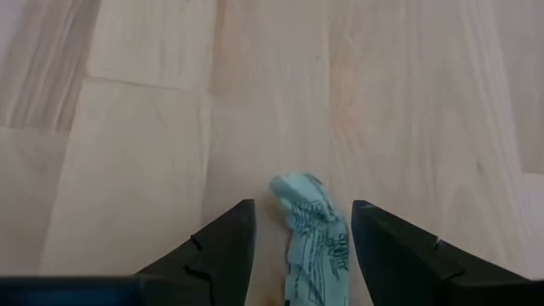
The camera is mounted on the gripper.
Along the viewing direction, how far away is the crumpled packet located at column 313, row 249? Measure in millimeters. Somewhere near 101 mm.
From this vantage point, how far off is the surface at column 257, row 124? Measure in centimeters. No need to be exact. The surface at column 257, row 124 sits about 11 cm away.
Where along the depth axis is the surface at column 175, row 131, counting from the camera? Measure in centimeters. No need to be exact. Approximately 11 cm.
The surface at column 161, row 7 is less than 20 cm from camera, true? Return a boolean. True
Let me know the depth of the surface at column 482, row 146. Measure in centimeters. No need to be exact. It's roughly 14 cm from the lens.
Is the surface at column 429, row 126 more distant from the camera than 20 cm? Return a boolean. False
